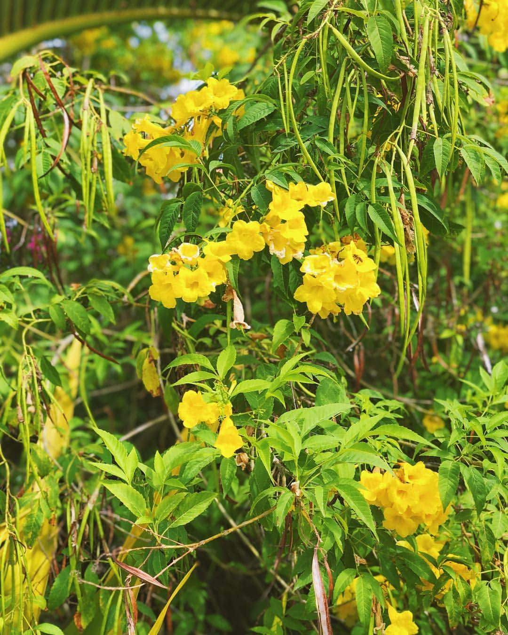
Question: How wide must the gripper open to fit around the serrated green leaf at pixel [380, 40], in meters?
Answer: 0.023 m

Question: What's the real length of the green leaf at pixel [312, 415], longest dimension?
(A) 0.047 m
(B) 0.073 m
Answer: (B)

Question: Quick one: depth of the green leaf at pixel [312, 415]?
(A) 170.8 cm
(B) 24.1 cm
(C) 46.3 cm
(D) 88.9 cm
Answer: (D)

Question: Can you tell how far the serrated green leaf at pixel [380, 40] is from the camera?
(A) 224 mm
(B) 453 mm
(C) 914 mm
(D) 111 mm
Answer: (C)

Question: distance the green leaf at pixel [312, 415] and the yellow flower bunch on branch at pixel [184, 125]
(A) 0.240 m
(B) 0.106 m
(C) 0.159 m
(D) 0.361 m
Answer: (D)

